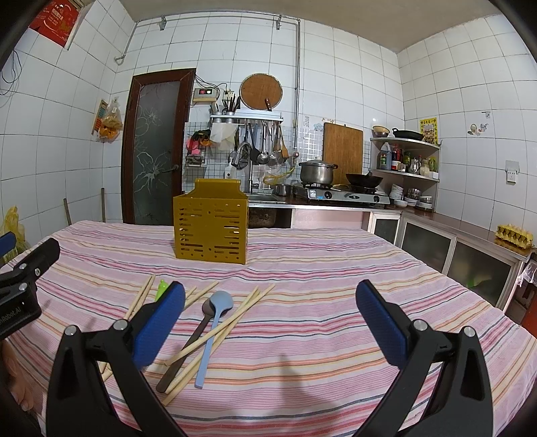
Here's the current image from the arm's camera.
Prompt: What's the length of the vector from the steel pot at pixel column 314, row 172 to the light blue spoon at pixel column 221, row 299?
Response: My estimate is 1.267 m.

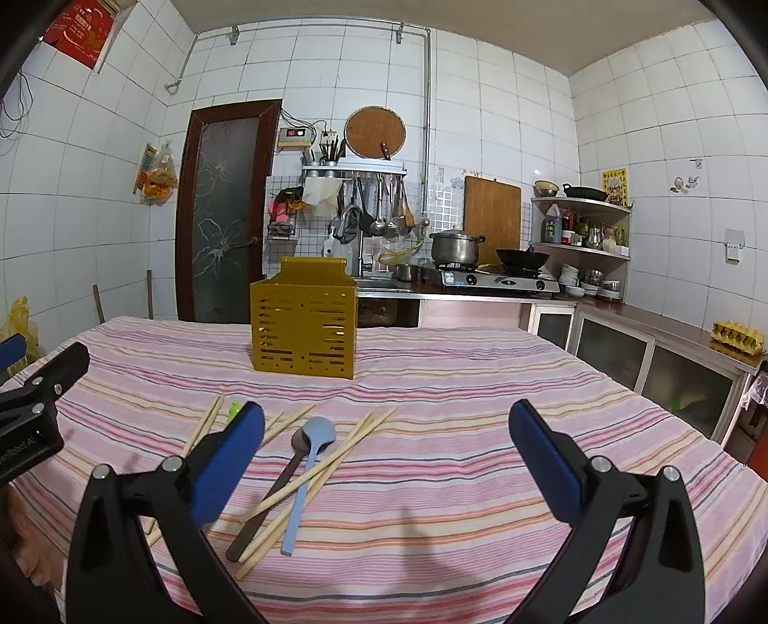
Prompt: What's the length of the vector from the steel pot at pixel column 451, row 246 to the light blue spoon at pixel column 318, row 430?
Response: My estimate is 1.269 m.

